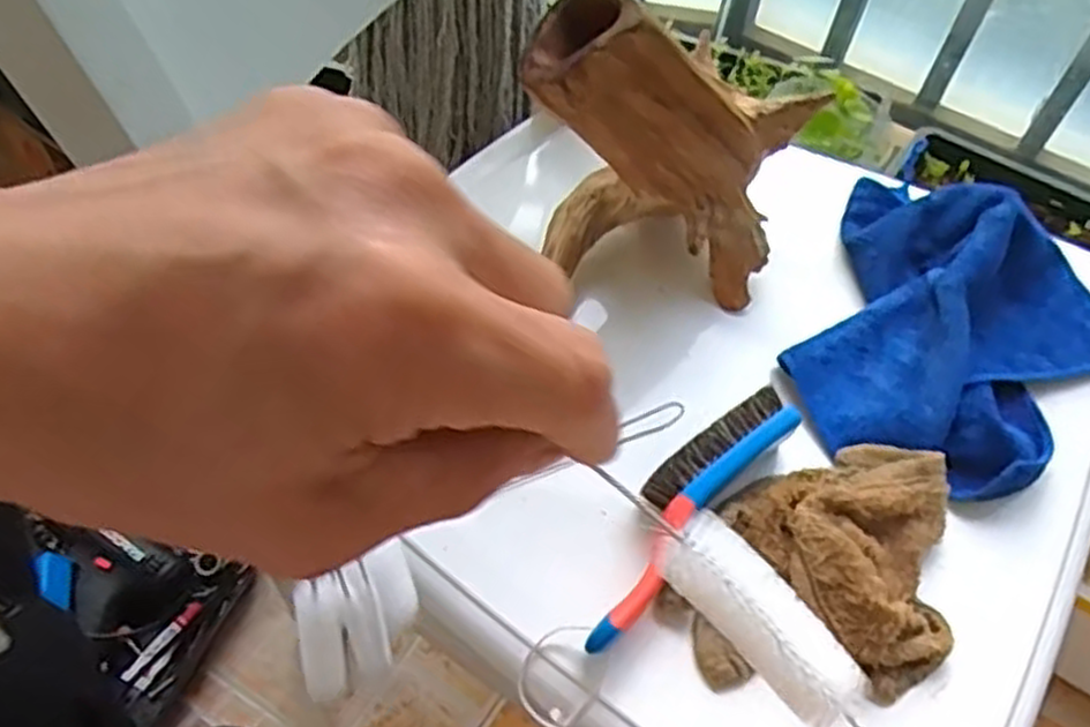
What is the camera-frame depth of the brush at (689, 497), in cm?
41.8
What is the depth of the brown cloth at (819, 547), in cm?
40.7
